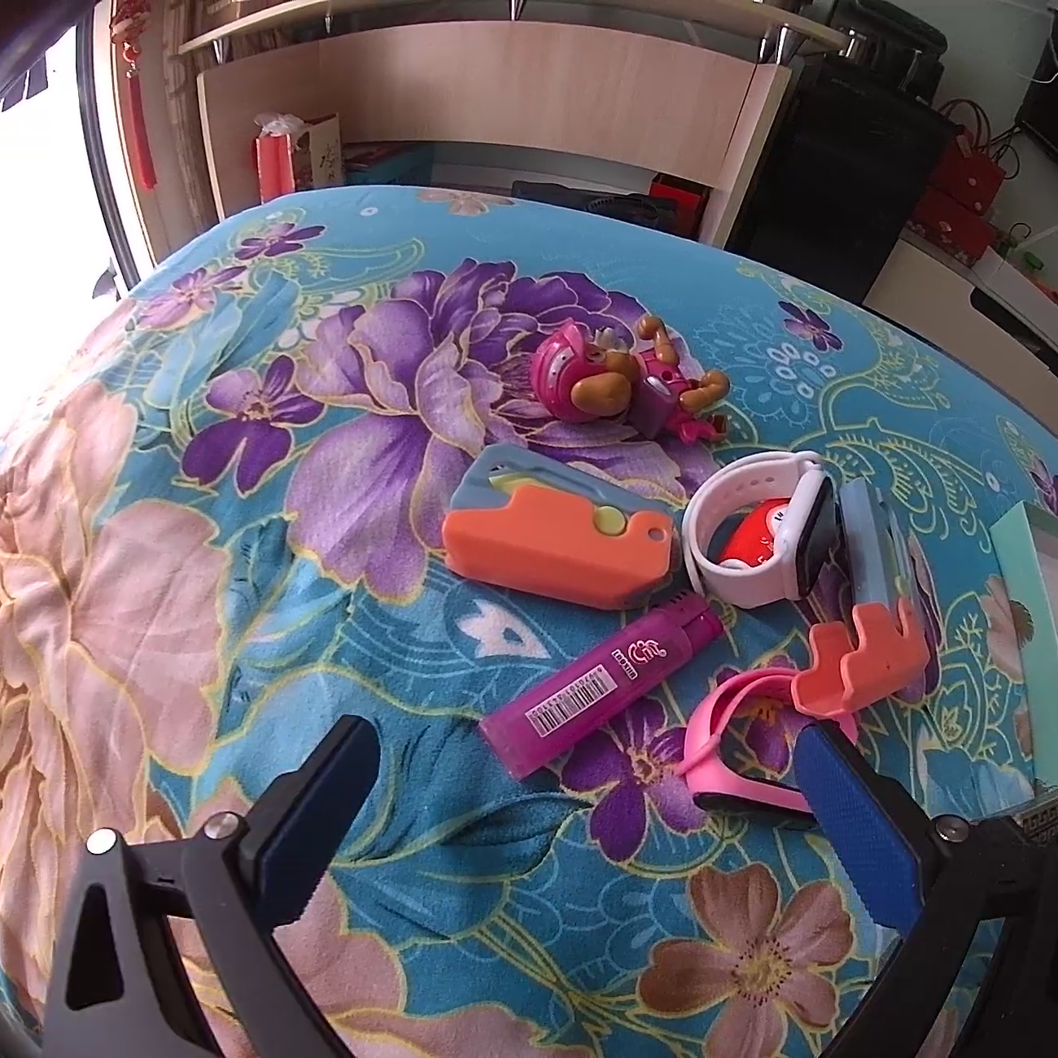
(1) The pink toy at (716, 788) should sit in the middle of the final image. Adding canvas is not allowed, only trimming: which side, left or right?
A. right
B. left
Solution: B
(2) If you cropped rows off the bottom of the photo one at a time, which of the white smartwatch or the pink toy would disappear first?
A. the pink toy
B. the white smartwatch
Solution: A
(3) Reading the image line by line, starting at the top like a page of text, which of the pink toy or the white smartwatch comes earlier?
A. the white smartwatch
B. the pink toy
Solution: A
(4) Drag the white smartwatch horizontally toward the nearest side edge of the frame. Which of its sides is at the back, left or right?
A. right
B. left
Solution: B
